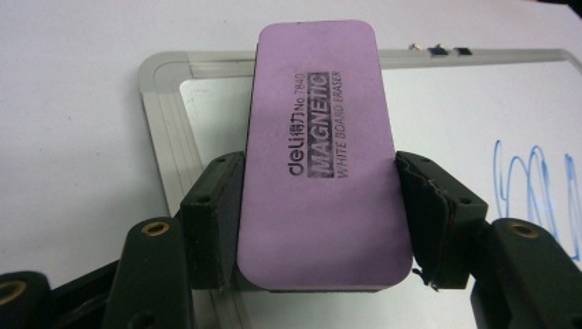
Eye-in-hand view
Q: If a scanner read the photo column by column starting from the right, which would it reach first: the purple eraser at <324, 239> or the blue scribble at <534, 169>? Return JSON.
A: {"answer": "the blue scribble"}
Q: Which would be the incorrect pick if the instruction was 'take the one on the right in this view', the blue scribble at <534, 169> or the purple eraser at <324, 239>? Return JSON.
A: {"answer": "the purple eraser"}
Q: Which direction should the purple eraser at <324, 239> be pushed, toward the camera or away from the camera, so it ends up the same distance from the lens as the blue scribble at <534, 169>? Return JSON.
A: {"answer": "away from the camera"}
